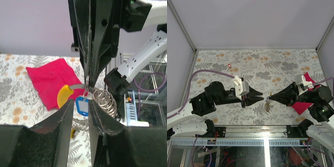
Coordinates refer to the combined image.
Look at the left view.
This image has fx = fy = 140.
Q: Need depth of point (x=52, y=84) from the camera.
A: 63.5 cm.
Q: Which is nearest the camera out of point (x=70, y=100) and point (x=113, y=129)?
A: Point (x=113, y=129).
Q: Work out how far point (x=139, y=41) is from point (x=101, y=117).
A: 75.4 cm.
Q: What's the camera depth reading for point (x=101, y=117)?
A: 9.1 cm.
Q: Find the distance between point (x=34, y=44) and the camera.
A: 83.2 cm.
